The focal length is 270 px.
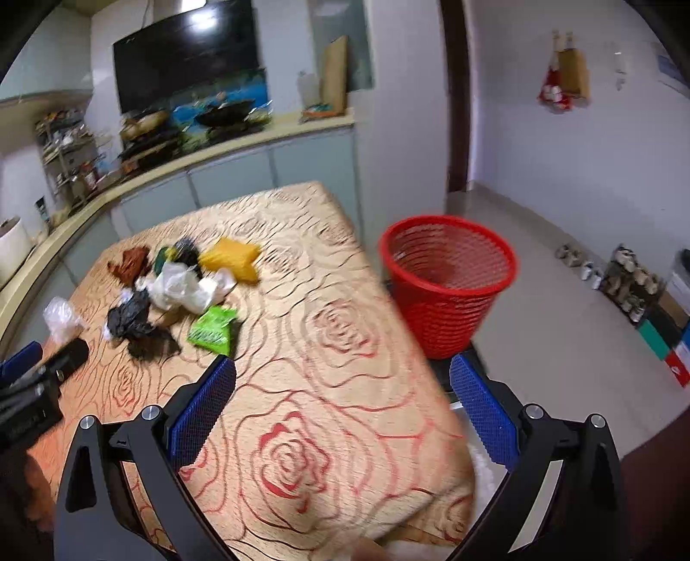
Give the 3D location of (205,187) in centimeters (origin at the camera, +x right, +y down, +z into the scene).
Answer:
(-58.8, -41.3, 97.6)

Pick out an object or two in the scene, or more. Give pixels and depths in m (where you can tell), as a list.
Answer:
- red mesh basket (449, 280)
- green wrapper (214, 330): 0.241 m

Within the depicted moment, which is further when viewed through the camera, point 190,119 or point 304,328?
point 190,119

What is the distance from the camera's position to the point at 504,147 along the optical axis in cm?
167.8

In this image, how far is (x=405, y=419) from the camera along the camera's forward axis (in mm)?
183

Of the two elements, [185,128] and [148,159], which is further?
[185,128]

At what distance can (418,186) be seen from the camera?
1047 mm

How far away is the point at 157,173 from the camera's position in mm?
849

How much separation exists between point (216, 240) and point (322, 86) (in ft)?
3.969

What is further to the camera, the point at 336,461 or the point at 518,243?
the point at 518,243

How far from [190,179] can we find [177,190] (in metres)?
0.077

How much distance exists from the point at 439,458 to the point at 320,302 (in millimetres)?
200

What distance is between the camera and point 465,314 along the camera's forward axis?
0.326 m

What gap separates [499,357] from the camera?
93.2 cm

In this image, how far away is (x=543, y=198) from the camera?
4.972 feet

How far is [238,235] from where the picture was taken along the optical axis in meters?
0.443

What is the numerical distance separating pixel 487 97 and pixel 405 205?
1613 mm

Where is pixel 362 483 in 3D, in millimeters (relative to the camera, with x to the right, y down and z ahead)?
(13, 139, 147)
